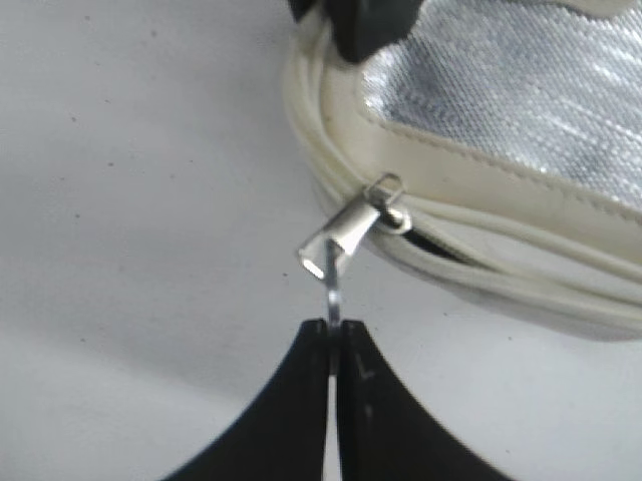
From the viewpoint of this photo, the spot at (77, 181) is 256 mm away.
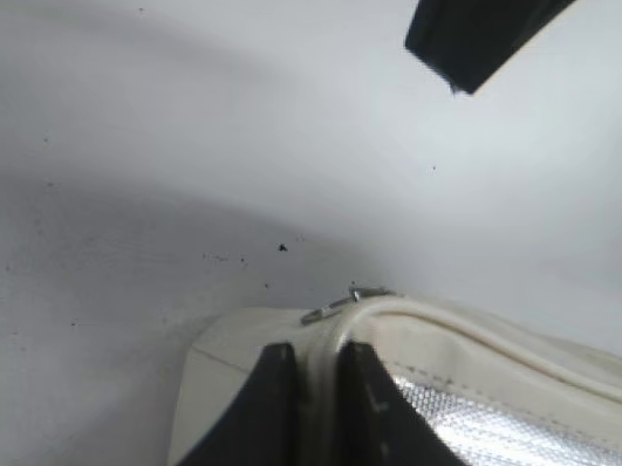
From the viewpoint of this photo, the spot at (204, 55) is 275 mm away.
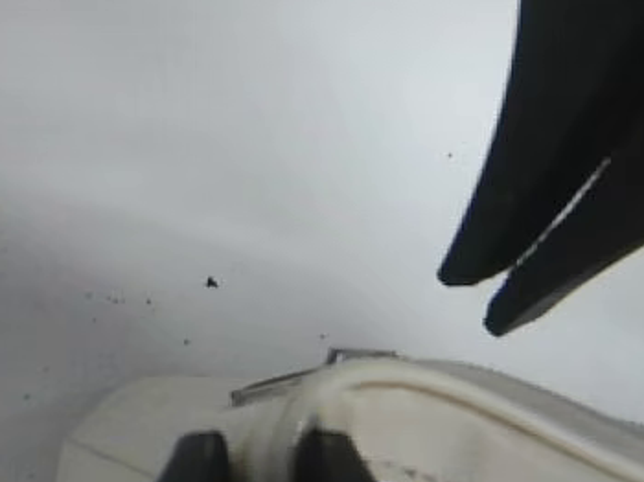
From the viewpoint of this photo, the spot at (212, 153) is 275 mm away.
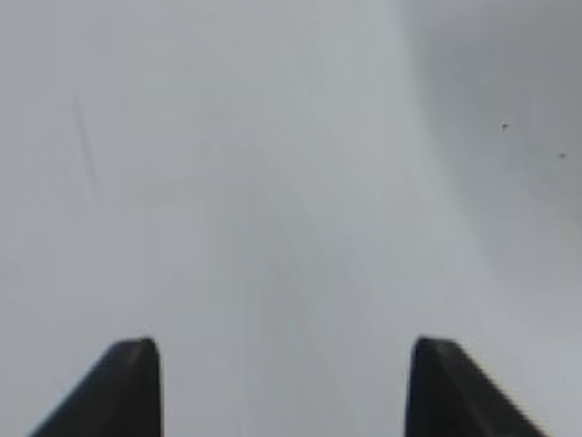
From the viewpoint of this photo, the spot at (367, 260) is 411 mm away.
